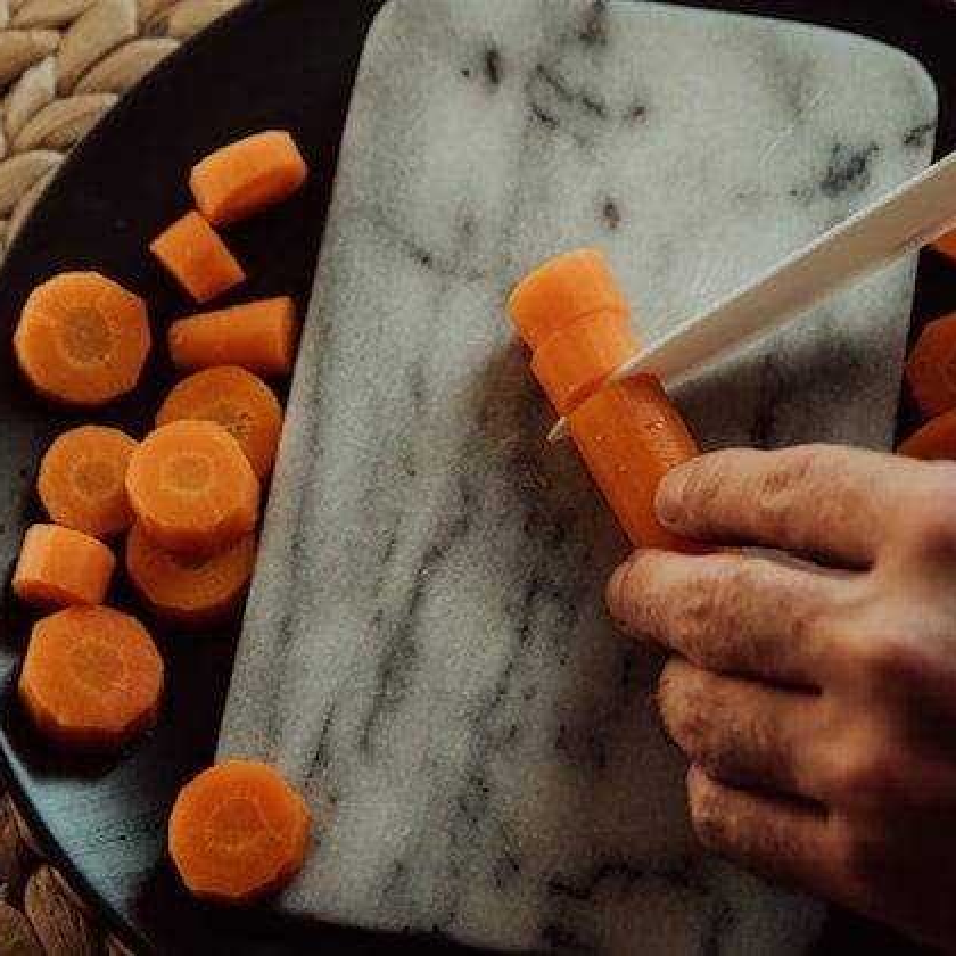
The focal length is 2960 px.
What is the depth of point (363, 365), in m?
0.689
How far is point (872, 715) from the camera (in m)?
0.569
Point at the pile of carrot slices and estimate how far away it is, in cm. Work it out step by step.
Position in the image: (162, 513)
Opposite edges: (190, 888), (203, 158)
Span in the image = √((203 − 190)² + (888 − 158)²) = 730 px
Physical span ≈ 16.8 cm
Distance = focal length × physical span / span in the image = 2960 × 16.8 / 730 = 68.1 cm
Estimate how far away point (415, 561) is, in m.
0.677
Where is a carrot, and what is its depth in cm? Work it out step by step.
Position in the image: (92, 677)
Opposite edges: (58, 611), (124, 743)
Span in the image = √((124 − 58)² + (743 − 611)²) = 148 px
Physical span ≈ 3.3 cm
Distance = focal length × physical span / span in the image = 2960 × 3.3 / 148 = 66.0 cm
